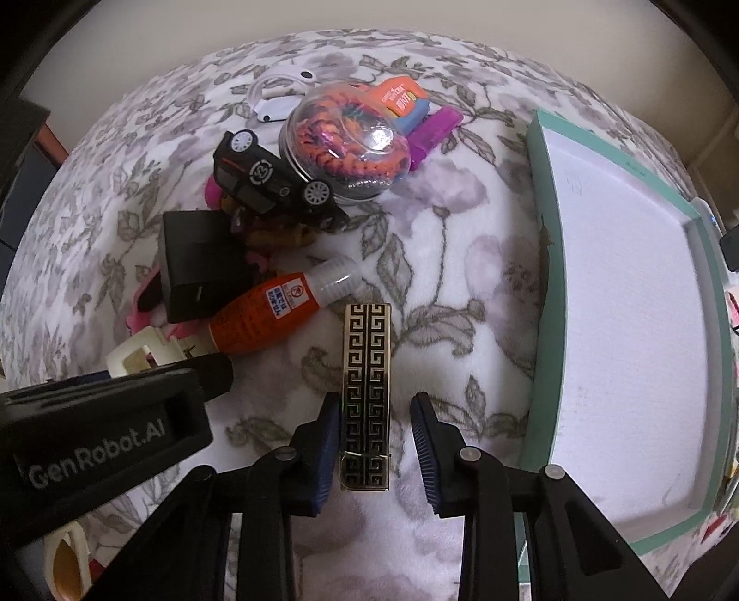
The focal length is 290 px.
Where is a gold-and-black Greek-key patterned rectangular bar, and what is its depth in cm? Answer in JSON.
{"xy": [367, 393], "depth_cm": 11.3}
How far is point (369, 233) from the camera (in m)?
0.147
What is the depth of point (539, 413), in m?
0.107
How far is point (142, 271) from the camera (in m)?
0.149
